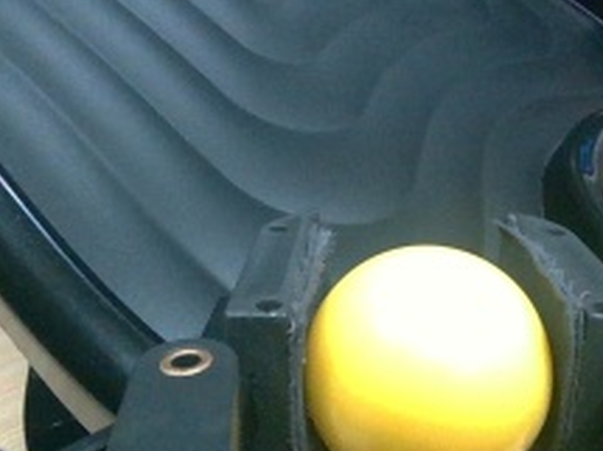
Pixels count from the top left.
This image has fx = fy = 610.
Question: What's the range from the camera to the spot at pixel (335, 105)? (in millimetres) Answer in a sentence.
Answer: The camera is separated from the spot at pixel (335, 105) by 211 mm.

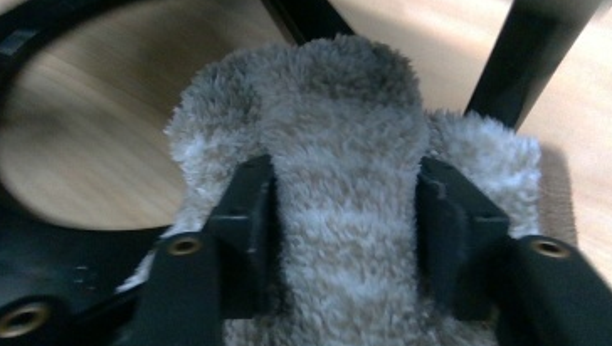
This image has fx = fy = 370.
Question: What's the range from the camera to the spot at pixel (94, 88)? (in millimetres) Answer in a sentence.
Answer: The camera is separated from the spot at pixel (94, 88) by 201 mm.

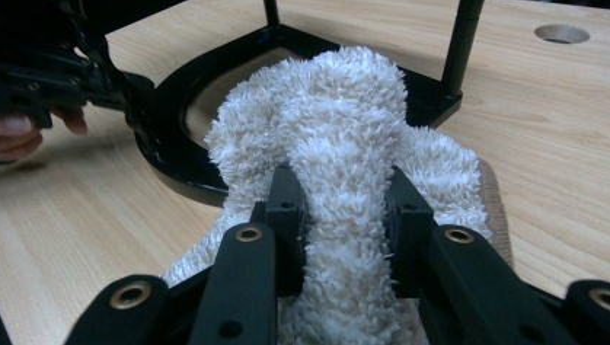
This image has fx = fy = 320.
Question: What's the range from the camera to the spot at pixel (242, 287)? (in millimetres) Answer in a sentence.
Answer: The camera is separated from the spot at pixel (242, 287) by 57 mm.

